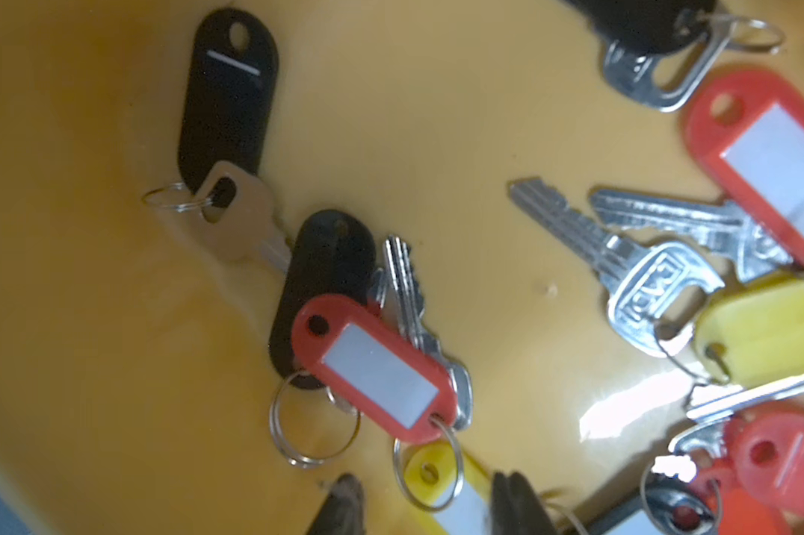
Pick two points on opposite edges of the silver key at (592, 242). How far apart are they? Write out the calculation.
Actual size ≈ 4.6 cm
Opposite edges: (516, 183), (671, 303)
Apparent size = sqrt((671 - 516)^2 + (303 - 183)^2) = 196 px
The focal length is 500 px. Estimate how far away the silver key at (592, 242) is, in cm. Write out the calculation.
Depth = focal length * actual size / apparent size = 500 * 4.6 / 196 = 11.7 cm
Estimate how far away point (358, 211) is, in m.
0.13
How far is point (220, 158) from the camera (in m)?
0.13
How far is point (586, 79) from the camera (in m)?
0.11
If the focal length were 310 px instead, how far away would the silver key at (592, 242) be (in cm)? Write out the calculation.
Depth = focal length * actual size / apparent size = 310 * 4.6 / 196 = 7.3 cm
